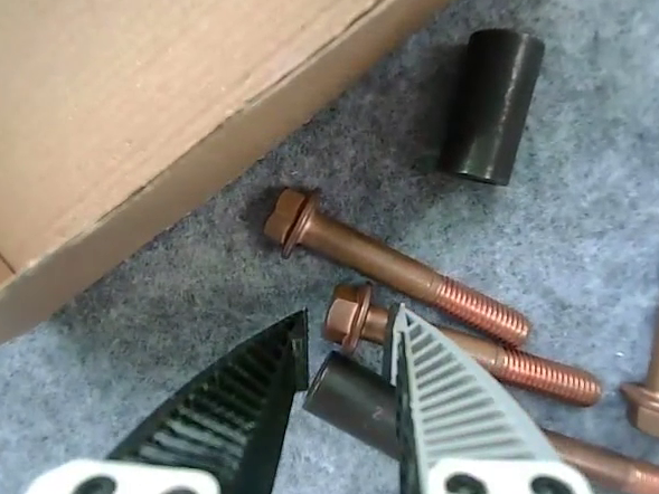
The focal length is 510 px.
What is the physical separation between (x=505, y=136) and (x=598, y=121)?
0.092 feet

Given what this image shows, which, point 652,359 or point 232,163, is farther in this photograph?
point 652,359

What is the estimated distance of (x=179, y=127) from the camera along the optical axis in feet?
0.428

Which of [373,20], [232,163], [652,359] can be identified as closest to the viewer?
[373,20]

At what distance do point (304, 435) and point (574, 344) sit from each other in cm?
7.5

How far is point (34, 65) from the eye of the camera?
128 millimetres

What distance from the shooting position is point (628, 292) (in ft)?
0.417

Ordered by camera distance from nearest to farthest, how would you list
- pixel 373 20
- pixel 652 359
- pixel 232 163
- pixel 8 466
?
1. pixel 373 20
2. pixel 232 163
3. pixel 652 359
4. pixel 8 466

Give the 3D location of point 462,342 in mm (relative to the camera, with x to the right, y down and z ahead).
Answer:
(33, 24, 127)

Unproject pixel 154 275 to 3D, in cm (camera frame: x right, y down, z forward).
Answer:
(-4.7, 0.8, 13.7)

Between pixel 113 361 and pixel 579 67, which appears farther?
pixel 113 361

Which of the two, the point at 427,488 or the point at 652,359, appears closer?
the point at 427,488

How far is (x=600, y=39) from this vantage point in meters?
0.118

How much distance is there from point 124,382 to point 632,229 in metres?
0.140

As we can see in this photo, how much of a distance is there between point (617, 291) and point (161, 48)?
12.9 centimetres

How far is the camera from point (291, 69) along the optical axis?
71 mm

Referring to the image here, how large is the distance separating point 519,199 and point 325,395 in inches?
2.67

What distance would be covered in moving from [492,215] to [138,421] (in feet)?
0.370

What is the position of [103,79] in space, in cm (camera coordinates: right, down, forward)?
(-5.8, -4.3, 12.9)

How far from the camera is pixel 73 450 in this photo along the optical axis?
148mm

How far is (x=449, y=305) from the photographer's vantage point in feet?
0.412

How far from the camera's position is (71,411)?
14.6cm

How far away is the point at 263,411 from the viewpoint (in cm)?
9.3
